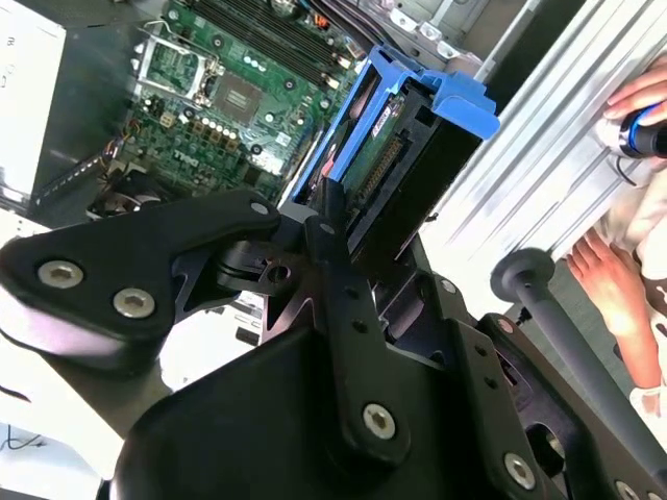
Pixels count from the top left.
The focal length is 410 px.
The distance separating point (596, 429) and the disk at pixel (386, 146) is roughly 9.1 centimeters.
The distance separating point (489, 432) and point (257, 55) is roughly 39.2 centimeters.
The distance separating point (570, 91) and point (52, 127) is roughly 47.0 centimeters.
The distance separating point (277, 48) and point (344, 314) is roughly 35.9 centimeters.
